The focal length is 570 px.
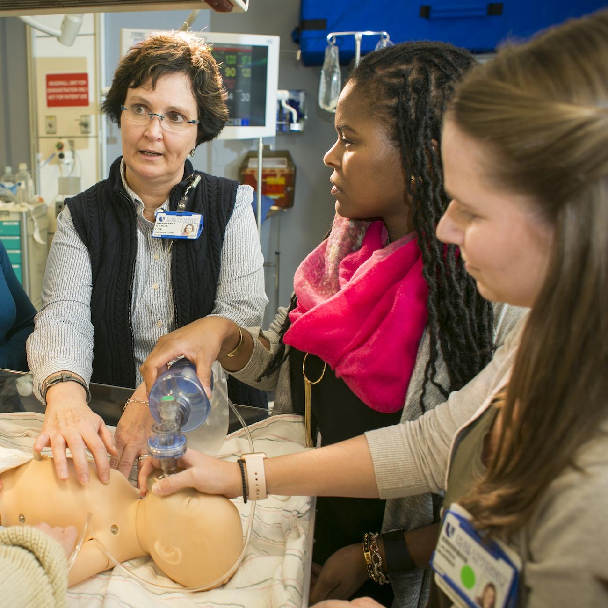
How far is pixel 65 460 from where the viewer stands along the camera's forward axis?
1.09 meters

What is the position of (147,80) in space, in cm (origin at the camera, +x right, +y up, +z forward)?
(-45, 64, 165)

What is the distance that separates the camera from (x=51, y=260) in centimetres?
165

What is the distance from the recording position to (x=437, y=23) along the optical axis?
3.38 meters

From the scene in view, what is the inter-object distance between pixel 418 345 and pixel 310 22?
3.03 meters

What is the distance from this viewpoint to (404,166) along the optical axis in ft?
3.65

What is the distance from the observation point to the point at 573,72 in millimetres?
576

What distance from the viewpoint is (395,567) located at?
1138 millimetres

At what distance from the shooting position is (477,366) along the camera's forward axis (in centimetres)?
111

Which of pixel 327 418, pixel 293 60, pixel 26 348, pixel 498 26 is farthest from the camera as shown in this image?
pixel 293 60

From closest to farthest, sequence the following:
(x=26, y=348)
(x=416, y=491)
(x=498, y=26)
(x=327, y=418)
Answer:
1. (x=416, y=491)
2. (x=327, y=418)
3. (x=26, y=348)
4. (x=498, y=26)

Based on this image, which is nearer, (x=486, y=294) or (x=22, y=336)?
(x=486, y=294)

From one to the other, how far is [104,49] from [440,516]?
4.00 meters

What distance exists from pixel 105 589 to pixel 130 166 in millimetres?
1161

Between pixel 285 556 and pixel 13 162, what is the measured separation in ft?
13.7

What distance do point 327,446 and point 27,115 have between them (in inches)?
158

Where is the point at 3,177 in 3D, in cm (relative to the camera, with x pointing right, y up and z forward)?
(-206, 87, 392)

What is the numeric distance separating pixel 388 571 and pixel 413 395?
1.16 feet

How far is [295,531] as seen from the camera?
1.03m

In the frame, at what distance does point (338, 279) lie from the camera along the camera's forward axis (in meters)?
1.34

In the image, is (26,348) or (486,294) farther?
(26,348)

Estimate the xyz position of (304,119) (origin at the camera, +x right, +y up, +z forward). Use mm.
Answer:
(2, 1290, 4000)

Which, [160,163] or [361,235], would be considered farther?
[160,163]
